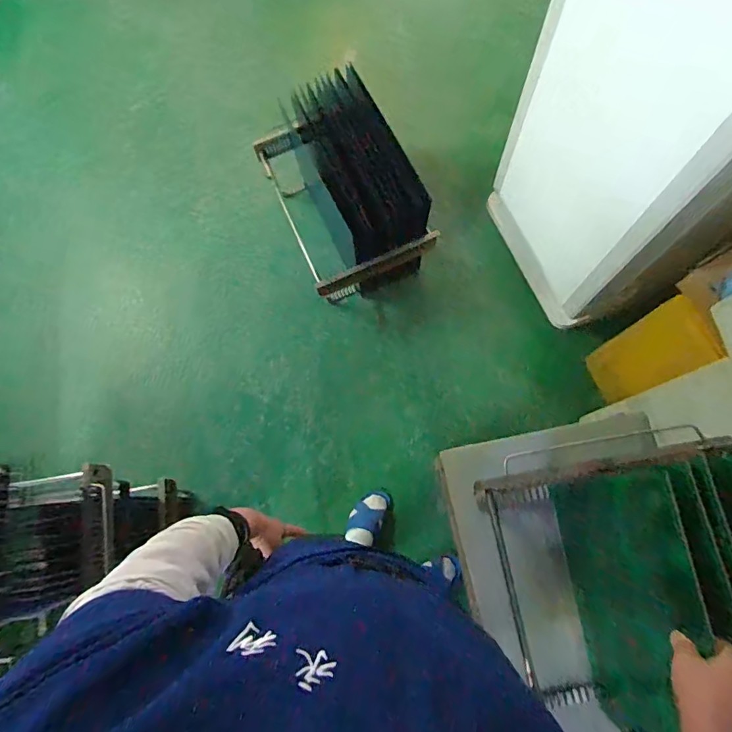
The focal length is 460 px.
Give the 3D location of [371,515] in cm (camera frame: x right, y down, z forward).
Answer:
(1.8, 47.6, 146.0)

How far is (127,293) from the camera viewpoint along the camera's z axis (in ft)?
5.984

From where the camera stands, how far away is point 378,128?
138.4 cm

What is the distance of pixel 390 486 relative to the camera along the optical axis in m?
1.506

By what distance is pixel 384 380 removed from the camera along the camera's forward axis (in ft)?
5.310

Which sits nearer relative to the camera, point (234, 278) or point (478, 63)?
point (234, 278)

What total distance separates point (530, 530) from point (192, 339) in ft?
4.420

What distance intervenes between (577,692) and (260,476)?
1022 mm

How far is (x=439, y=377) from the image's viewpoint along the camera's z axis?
1.586m

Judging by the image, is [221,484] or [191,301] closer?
[221,484]

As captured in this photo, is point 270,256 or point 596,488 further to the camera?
point 270,256

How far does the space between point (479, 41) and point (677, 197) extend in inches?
70.42

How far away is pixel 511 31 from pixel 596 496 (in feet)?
7.527

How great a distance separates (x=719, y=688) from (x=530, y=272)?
4.719 feet

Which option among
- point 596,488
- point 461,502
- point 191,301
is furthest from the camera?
point 191,301

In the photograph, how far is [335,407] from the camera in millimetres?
1620

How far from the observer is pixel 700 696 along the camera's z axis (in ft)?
1.591

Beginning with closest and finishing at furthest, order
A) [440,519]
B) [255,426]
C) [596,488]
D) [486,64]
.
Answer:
[596,488] < [440,519] < [255,426] < [486,64]

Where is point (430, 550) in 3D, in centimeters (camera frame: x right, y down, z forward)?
(20.3, 57.8, 143.8)

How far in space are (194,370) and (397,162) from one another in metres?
1.021

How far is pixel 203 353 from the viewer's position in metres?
1.730

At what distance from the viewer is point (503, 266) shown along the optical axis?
6.350ft

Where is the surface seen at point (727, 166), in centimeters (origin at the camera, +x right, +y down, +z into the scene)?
(66.3, -36.7, 84.3)
